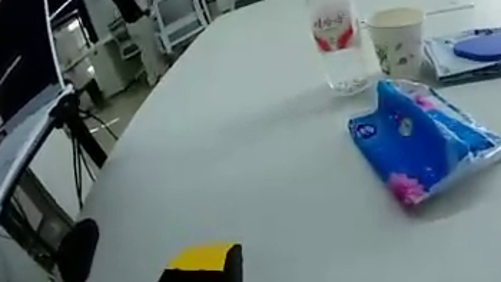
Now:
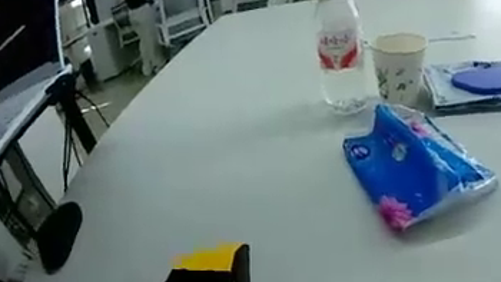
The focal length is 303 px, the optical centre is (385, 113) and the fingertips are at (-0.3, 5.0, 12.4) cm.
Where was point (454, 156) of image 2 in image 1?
[462, 126]
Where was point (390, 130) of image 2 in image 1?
[395, 107]
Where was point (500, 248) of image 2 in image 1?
out of view
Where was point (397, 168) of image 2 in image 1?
[405, 143]
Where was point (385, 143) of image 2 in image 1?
[391, 120]
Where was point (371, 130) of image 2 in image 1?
[376, 108]
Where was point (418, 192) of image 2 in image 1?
[428, 166]
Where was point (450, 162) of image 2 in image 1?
[458, 132]
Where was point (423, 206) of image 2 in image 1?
[434, 180]
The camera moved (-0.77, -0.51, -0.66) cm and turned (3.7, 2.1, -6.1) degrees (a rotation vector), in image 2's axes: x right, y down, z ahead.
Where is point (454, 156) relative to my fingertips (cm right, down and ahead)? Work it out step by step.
Same point in image 1: (462, 126)
Lens distortion: small
Corrected for the turn = (462, 126) rotated by (-3.7, -2.1, 6.1) degrees = (448, 153)
Disparity in x = 448 - 454 = -6 px, too small to triangulate
Depth: about 29.3 cm
Right of the camera: about 6.8 cm
Down from the camera: about 4.3 cm
From the fingertips = (right, down, depth) - fingertips = (6.8, 4.3, 29.3) - (-0.3, 5.0, 12.4) = (7.1, -0.7, 16.9) cm
If I closed now, would that point be between the fingertips? no
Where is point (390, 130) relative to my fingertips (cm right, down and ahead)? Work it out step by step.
Same point in image 1: (395, 107)
Lens distortion: small
Corrected for the turn = (395, 107) rotated by (-3.7, -2.1, 6.1) degrees = (383, 127)
Disparity in x = 383 - 390 = -7 px, too small to triangulate
Depth: about 30.0 cm
Right of the camera: about 0.4 cm
Down from the camera: about 1.8 cm
From the fingertips = (right, down, depth) - fingertips = (0.4, 1.8, 30.0) - (-0.3, 5.0, 12.4) = (0.7, -3.2, 17.6) cm
If I closed now, would that point be between the fingertips? no
